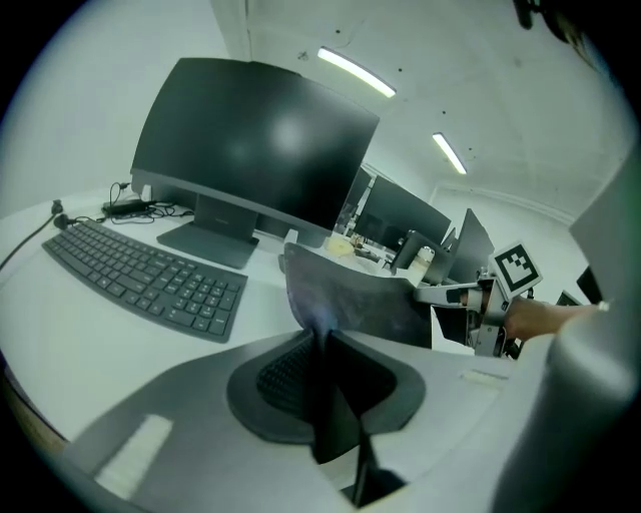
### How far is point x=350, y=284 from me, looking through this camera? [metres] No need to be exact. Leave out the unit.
0.16

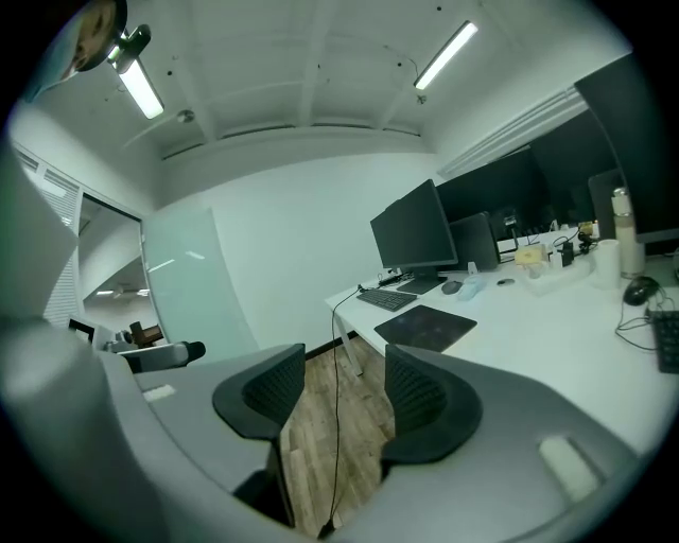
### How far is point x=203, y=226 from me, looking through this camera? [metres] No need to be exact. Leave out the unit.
1.54

